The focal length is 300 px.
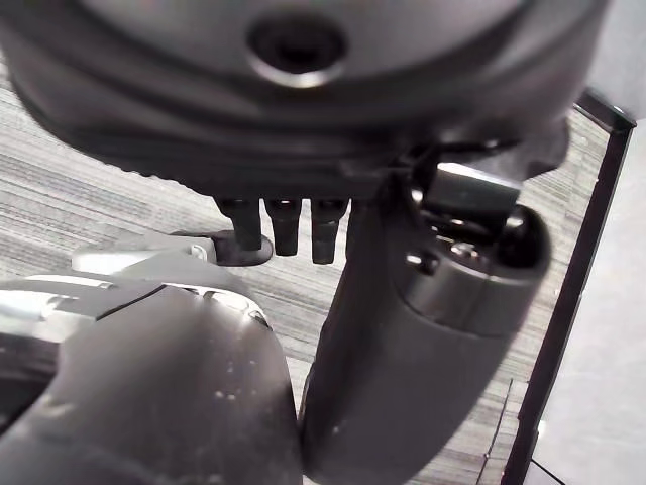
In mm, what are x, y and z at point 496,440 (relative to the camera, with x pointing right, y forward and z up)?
(433, 781, -464)

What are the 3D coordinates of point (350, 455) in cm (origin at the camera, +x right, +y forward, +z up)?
(0.6, 7.2, -4.6)

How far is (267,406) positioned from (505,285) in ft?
0.17

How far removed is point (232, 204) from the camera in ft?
0.44

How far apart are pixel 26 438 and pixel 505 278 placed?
84 mm

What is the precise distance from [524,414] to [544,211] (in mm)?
516

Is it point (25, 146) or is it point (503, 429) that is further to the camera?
point (503, 429)

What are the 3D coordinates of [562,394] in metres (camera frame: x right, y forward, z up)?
(0.555, 0.718, -0.321)

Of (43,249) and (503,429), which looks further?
(503,429)

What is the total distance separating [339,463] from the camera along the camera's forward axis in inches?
2.91

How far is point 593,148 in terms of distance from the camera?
2.494ft

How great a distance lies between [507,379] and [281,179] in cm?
90.3

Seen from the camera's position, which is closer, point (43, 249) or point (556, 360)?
point (43, 249)

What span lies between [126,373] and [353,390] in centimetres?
4.3

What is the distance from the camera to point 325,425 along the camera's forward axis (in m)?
0.07

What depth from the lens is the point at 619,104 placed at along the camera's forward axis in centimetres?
74.1

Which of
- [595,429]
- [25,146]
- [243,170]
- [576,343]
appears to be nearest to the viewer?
[243,170]

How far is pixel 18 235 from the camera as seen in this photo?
514 mm

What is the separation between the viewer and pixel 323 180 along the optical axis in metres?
0.06

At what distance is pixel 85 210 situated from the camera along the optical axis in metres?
0.54

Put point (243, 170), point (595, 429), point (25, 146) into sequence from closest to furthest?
point (243, 170) < point (25, 146) < point (595, 429)

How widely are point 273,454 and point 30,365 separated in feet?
0.15

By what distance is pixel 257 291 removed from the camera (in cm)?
59.0
